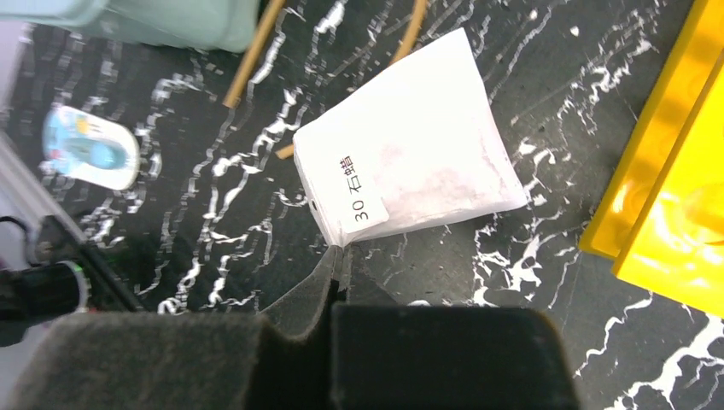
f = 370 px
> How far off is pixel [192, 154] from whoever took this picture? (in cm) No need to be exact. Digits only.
35
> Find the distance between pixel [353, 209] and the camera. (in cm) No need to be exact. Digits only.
13
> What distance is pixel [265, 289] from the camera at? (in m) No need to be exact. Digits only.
0.33
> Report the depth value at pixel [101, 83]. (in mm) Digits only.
402
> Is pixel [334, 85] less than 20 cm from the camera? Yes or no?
no
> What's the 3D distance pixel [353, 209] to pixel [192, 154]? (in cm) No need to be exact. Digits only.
28
